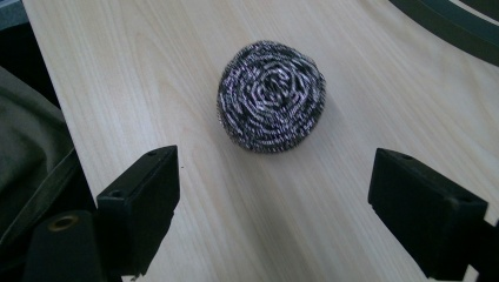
<question>Any idea how wide the scourer located at (271, 95) is (cm)? Number only.</question>
<answer>5.6</answer>
<question>What depth would a depth sensor at the camera report for the scourer located at (271, 95) (cm)? Number only.</question>
<answer>12.8</answer>
